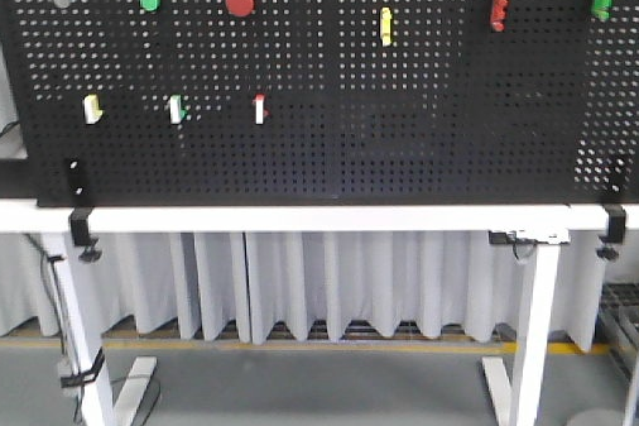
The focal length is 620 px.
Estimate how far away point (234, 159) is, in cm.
99.4
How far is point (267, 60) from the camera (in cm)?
92.3
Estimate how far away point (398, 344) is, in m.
2.04
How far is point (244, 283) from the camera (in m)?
1.88
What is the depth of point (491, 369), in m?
1.89
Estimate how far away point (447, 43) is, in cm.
92.0
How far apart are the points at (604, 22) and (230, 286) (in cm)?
141.2
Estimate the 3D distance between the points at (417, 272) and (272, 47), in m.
1.19
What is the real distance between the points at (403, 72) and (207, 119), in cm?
31.0
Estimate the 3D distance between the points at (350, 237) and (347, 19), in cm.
108.8
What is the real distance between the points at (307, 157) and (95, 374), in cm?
91.2
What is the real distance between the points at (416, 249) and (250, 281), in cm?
51.6
